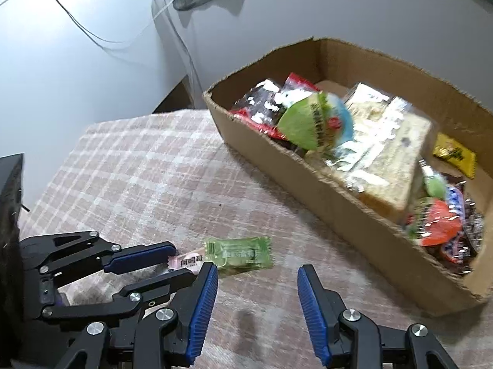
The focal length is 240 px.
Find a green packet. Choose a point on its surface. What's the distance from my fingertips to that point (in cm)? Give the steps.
Where the fingertips would meet: at (256, 274), depth: about 12.9 cm
Green packet: at (246, 253), depth: about 17.1 cm
Ahead = object depth - fingertip depth = 17.1 - 12.9 = 4.2 cm
Right of the fingertips: about -0.7 cm
Down from the fingertips: about -0.4 cm
Straight-line distance = sqrt(ahead^2 + right^2 + down^2) = sqrt(4.2^2 + (-0.7)^2 + (-0.4)^2) = 4.3 cm
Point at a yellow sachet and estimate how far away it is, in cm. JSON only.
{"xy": [447, 148], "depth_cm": 15.7}
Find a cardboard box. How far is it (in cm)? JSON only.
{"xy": [334, 65], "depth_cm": 23.4}
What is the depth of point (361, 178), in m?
0.14
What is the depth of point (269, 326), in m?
0.14
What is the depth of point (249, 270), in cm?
16.6
